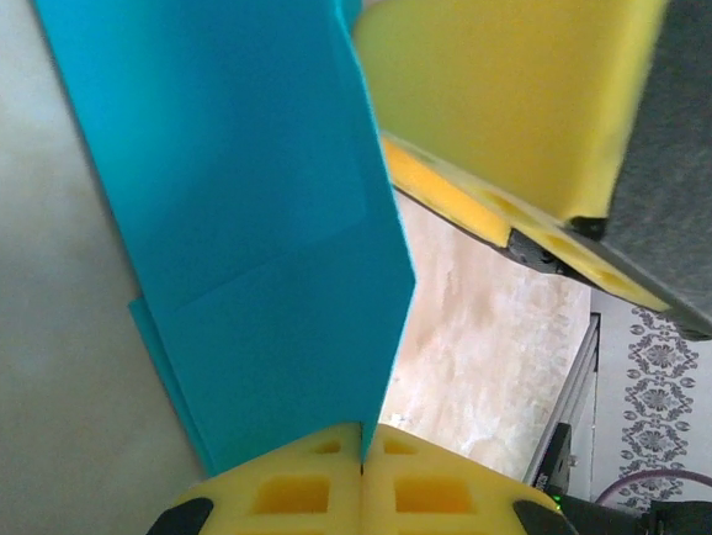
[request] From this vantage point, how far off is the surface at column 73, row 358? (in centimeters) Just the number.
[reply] 7.1
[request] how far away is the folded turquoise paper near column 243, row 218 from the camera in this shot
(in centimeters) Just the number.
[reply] 7.8
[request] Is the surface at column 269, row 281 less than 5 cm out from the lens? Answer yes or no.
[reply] No.
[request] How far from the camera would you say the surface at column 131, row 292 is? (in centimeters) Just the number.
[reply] 7.8
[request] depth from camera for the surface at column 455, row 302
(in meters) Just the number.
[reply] 0.193
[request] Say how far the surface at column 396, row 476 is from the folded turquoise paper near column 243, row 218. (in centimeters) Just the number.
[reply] 4.6
